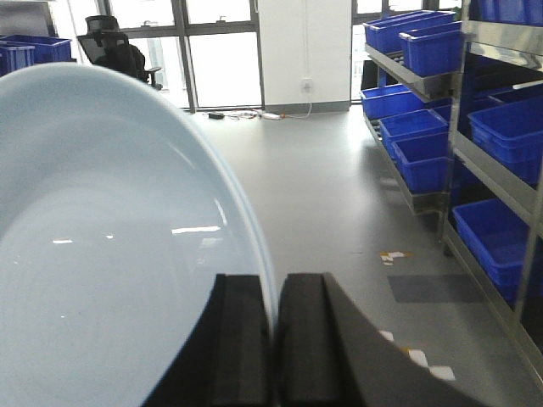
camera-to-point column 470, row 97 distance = 1.6 m.
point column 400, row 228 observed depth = 2.1 m.
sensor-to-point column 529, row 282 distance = 1.2 m.
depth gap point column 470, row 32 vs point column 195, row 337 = 1.4 m.
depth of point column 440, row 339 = 1.4 m.
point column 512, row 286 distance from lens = 1.3 m.
